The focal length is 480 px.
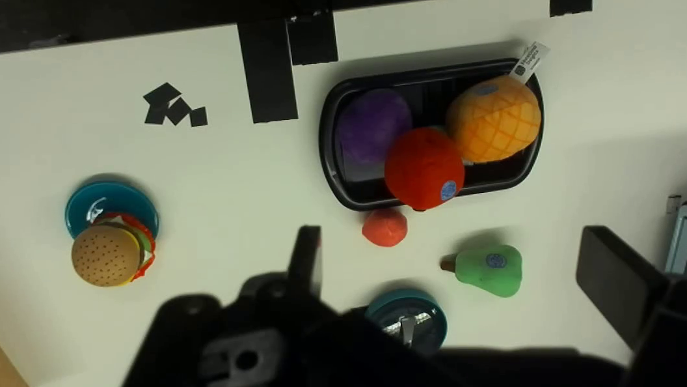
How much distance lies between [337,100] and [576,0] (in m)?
0.284

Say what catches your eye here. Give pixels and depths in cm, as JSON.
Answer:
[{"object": "lid", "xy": [426, 327], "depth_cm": 63.6}]

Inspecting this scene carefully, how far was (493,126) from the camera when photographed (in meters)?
0.466

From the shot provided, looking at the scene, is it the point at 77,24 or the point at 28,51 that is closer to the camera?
the point at 28,51

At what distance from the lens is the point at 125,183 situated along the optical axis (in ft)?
1.763

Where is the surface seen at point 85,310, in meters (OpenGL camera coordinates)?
(-0.317, -0.143, -0.599)

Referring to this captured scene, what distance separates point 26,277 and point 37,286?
0.016 m

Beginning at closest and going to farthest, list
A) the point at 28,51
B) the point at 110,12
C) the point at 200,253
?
the point at 28,51 → the point at 200,253 → the point at 110,12

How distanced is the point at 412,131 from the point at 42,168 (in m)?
0.397

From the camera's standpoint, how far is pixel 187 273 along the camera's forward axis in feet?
1.954

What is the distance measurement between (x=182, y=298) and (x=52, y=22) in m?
1.392

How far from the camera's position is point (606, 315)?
0.466 feet

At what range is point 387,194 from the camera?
1.831ft

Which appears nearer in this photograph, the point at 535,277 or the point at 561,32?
the point at 561,32

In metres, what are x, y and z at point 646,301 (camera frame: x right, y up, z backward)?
(0.078, -0.028, -0.122)

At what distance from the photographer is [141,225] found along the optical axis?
0.539m

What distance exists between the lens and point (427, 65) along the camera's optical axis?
1.713 ft

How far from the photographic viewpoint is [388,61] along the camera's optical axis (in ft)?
1.692
